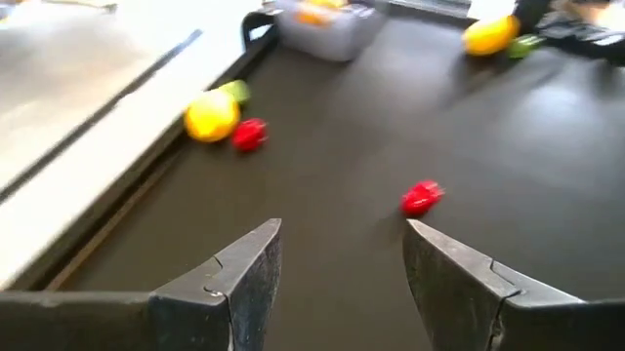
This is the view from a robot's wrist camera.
Q: Along the tool's pointing axis, how far past the tip is the yellow lemon @ (213, 113) in centimeters?
A: 27.2 cm
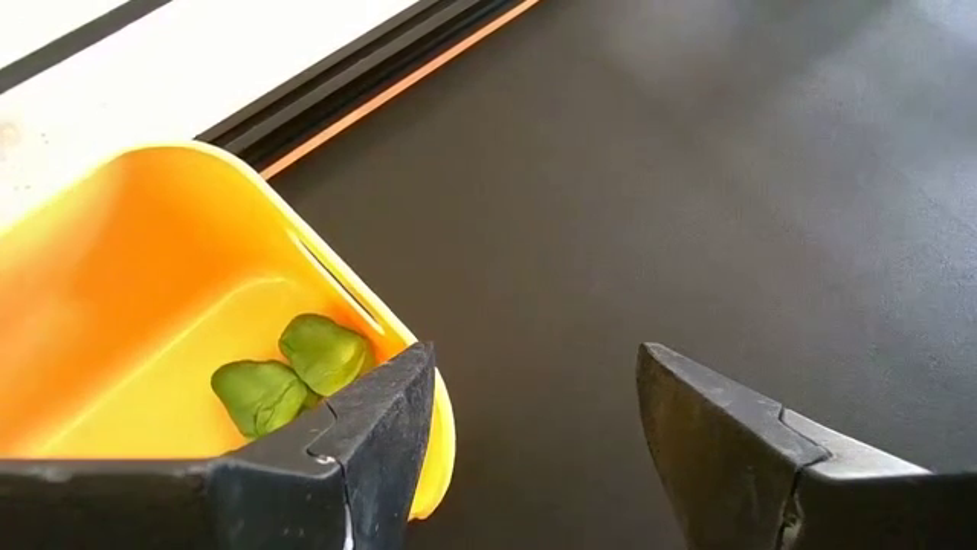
Q: Along the tool's pointing axis, how far past the tip is the yellow basket @ (164, 266) in centimeters?
A: 8.5 cm
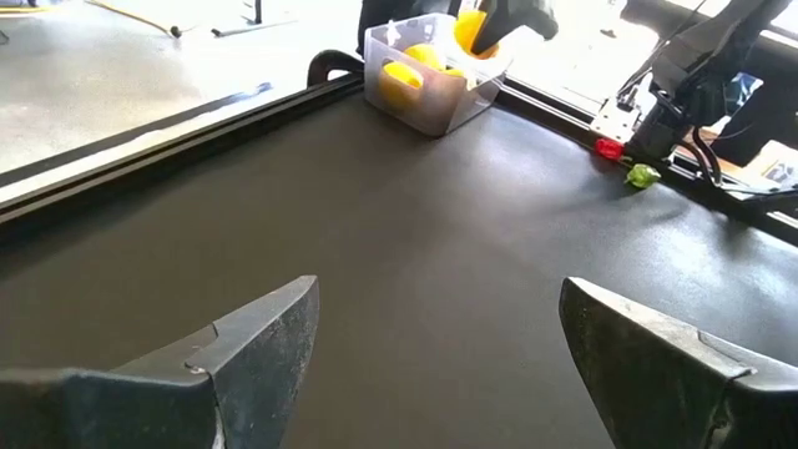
Q: Along the tool's pointing axis, how far past the tip is the lemon @ (400, 79) in centimeters?
A: 40.0 cm
